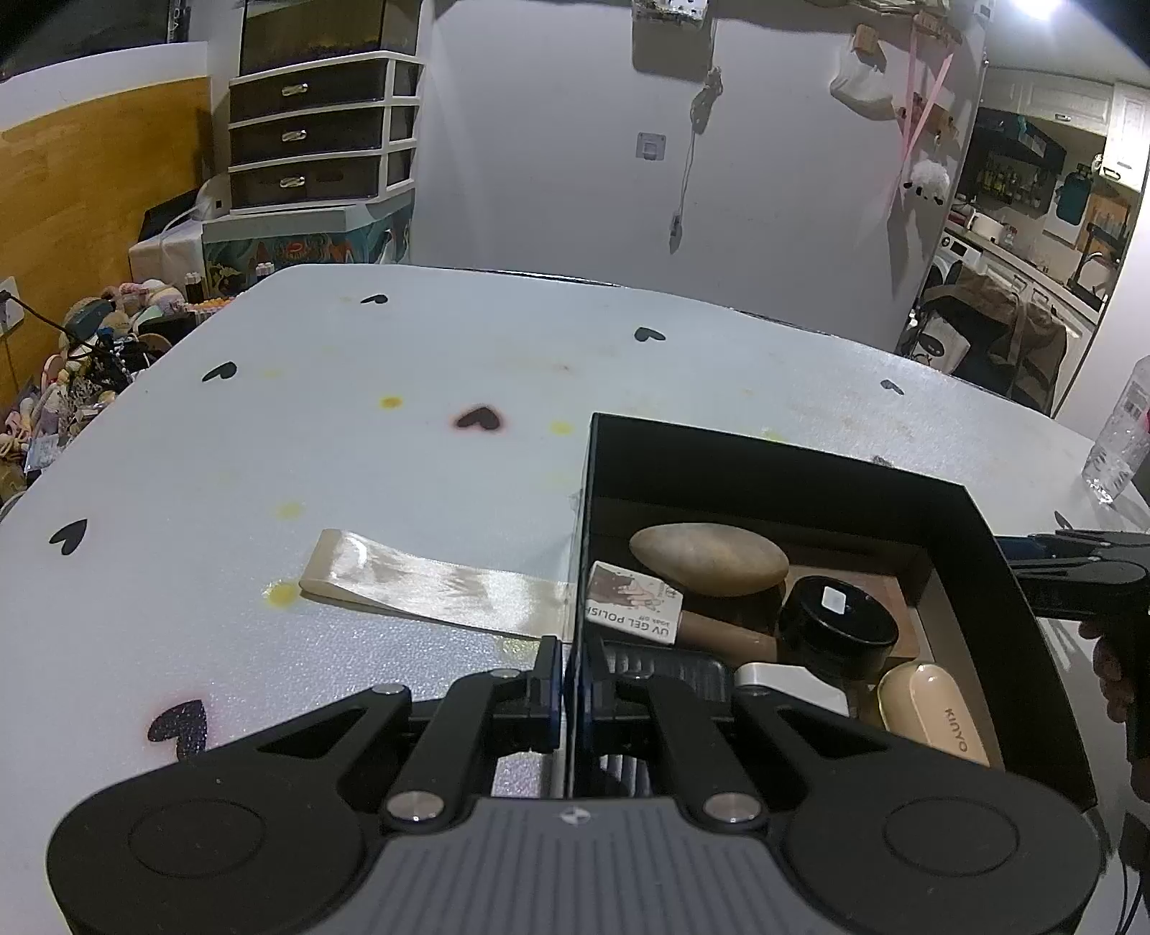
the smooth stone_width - 3.0 cm
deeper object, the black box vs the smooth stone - The black box
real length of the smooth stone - 6.8 cm
